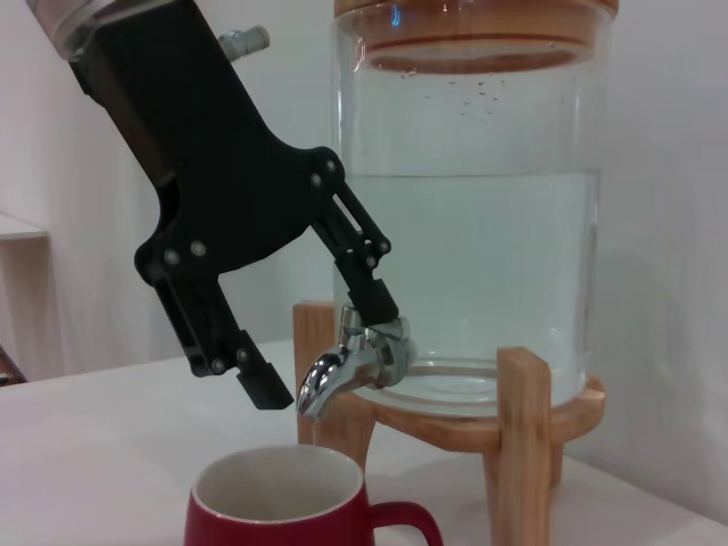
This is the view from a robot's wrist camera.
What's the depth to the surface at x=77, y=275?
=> It's 1.7 m away.
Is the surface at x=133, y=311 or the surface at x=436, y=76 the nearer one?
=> The surface at x=436, y=76 is closer to the camera.
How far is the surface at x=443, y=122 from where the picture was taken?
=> Maybe 0.3 m.
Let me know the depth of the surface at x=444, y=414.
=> 0.4 m or so.
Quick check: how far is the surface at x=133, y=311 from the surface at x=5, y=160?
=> About 1.1 m.
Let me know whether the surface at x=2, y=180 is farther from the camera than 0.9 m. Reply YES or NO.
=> YES
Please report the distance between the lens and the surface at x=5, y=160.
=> About 2.2 m.
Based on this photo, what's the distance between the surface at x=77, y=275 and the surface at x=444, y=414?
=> I get 1.5 m.
